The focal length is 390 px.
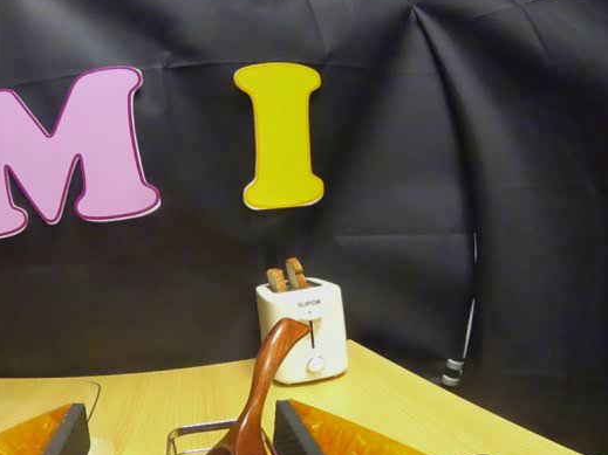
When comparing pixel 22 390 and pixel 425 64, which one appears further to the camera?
pixel 425 64

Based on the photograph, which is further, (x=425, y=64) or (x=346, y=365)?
(x=425, y=64)

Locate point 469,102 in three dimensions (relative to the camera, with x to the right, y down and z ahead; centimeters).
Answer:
(36.2, -27.9, 68.2)

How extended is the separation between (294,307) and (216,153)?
0.33 meters

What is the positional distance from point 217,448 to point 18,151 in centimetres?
61.0

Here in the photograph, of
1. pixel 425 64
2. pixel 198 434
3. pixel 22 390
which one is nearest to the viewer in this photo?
pixel 198 434

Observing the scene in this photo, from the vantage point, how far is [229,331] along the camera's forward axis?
71.4 cm

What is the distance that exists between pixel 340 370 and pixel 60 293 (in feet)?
1.73

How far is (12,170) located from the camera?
49.9 centimetres

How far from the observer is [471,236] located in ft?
2.48

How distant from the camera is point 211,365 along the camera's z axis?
707 mm

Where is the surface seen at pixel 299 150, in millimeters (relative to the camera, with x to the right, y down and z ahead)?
(-3, -161, 694)

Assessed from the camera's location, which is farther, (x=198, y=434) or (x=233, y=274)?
(x=233, y=274)

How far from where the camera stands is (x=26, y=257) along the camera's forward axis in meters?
0.53

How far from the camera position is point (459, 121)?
0.72m

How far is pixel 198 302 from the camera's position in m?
0.68

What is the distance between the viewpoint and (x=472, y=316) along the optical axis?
0.75 metres

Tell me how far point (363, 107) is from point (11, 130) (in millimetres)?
671

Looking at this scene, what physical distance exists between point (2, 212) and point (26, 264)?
12.1cm

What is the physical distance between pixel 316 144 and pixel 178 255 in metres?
0.35

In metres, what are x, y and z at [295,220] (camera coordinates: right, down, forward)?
(-0.015, -0.015, 0.726)

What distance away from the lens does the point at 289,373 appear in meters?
0.57

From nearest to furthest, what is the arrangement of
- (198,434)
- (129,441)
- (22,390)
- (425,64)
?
(198,434)
(129,441)
(22,390)
(425,64)
